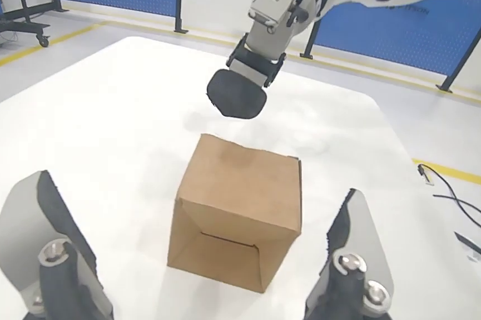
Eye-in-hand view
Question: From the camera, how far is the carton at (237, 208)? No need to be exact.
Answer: 16 cm

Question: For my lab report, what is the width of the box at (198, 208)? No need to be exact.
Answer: 8 cm

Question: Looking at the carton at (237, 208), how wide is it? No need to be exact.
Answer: 8 cm

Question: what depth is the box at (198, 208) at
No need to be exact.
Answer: 16 cm

